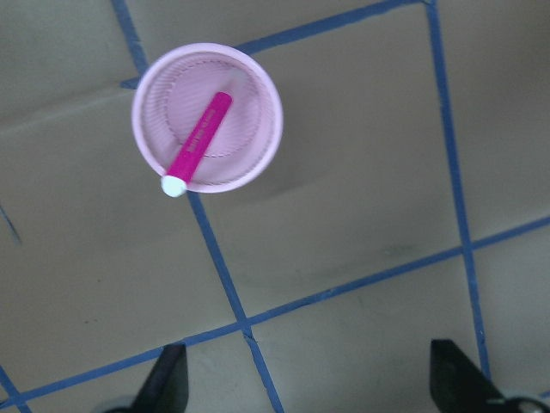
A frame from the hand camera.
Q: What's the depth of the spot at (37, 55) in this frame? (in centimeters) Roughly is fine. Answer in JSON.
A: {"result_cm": 31}
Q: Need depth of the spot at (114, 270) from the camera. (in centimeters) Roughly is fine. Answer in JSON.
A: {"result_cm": 37}
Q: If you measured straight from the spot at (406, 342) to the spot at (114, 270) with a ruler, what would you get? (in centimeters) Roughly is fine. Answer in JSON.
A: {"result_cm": 31}
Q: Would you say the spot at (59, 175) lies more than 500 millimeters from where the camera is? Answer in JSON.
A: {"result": false}
